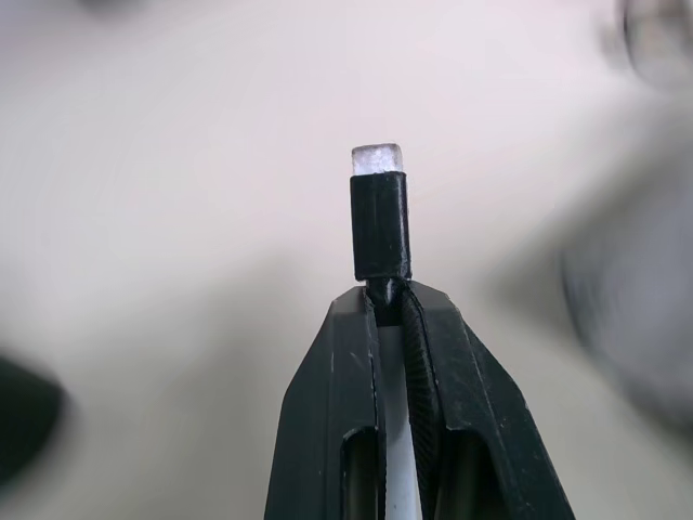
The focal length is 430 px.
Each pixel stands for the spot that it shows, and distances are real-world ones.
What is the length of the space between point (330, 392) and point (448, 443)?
18 mm

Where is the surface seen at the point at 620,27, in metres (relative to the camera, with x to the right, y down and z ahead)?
(0.189, -0.161, 0.292)

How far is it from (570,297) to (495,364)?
0.458ft

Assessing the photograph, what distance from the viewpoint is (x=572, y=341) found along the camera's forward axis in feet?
0.581

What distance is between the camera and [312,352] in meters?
0.072

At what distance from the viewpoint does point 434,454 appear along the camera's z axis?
0.201 feet

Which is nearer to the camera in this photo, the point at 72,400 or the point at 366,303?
the point at 366,303

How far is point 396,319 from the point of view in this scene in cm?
9.7

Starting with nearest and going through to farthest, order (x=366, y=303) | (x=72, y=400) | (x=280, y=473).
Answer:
(x=280, y=473)
(x=366, y=303)
(x=72, y=400)

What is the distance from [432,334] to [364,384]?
1.6 cm

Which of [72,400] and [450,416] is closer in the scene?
[450,416]

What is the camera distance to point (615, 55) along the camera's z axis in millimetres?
278

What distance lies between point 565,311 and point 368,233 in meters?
0.126

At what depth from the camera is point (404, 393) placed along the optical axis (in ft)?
0.304

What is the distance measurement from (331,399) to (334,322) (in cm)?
1.9

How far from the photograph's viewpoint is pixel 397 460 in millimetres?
89

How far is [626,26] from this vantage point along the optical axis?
29.2 centimetres

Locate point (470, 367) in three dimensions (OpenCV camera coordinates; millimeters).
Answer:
(19, 17, 66)

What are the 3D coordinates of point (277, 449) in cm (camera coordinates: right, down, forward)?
(-0.9, 2.6, 5.9)

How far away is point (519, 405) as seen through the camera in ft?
0.203

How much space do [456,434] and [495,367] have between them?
14 mm

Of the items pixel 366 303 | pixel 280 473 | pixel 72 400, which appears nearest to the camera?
pixel 280 473
